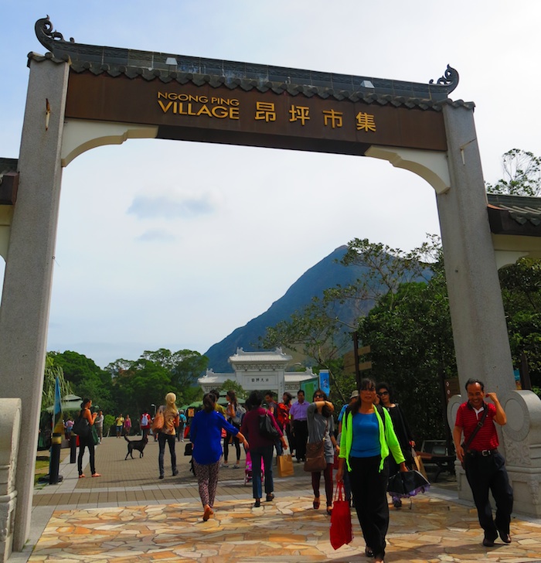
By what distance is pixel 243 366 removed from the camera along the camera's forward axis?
5559 centimetres

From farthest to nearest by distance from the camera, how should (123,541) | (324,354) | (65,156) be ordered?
1. (324,354)
2. (65,156)
3. (123,541)

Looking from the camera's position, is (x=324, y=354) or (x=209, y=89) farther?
(x=324, y=354)

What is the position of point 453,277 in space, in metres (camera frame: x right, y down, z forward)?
(2.79, -0.06, 7.72)

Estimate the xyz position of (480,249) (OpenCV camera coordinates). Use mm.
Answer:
(3109, -475, 7496)

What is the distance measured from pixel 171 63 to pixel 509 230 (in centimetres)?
562

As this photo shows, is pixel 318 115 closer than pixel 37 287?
No

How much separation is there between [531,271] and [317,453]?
9.86m

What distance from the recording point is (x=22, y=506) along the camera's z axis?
17.4 feet

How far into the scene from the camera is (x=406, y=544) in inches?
199

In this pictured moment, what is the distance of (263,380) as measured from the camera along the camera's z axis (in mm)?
55656

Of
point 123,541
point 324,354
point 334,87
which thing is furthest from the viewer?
point 324,354

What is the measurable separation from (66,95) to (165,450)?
1480 cm

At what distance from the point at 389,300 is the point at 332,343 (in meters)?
13.3

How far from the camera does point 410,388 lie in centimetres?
1274

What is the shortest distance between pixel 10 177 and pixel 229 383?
45347 mm

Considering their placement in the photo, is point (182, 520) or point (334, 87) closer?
point (182, 520)

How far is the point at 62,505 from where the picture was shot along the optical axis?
7613 millimetres

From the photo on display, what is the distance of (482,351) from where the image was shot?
7121 millimetres

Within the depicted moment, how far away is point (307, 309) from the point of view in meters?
26.1

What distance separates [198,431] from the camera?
22.1 feet

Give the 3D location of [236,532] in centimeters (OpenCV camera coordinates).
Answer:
(-39, 281, 567)

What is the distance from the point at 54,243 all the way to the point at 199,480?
353 cm
